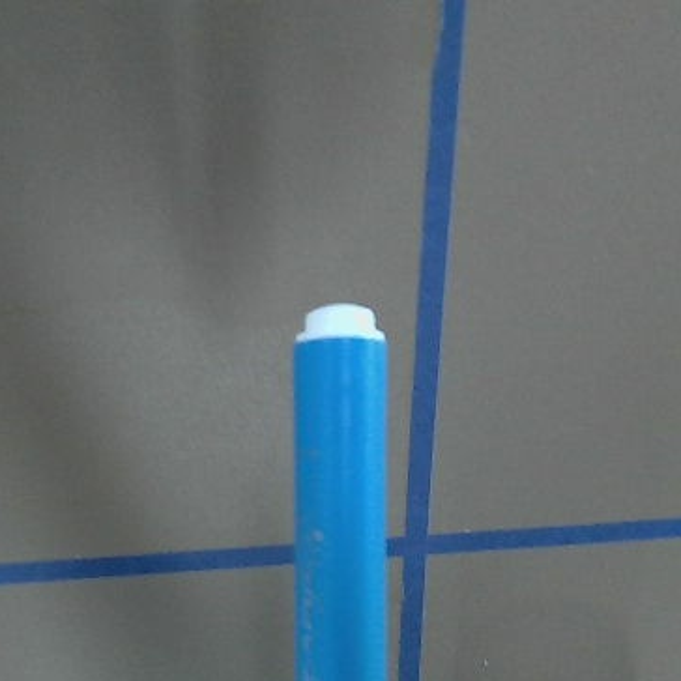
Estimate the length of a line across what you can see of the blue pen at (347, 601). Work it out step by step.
Physical size ≈ 1.3 cm
Endpoints: (297, 601), (385, 601)
Size in the image = 385 - 297 = 88 px
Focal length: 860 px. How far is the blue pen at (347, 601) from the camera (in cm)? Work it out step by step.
Distance from the camera = focal length · physical size / size in the image = 860 · 1.3 / 88 = 12.7 cm
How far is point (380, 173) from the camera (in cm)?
30.5
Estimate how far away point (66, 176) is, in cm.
29.6
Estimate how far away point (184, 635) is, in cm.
37.6
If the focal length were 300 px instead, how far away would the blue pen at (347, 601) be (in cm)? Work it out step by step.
Distance from the camera = focal length · physical size / size in the image = 300 · 1.3 / 88 = 4.4 cm
